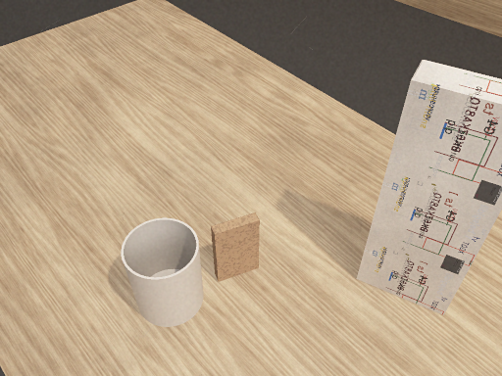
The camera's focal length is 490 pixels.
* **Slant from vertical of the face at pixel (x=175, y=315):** 1 deg
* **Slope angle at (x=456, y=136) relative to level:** 90 deg
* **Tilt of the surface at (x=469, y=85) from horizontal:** 0 deg
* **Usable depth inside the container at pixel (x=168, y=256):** 49mm
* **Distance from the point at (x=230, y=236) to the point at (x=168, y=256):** 49mm
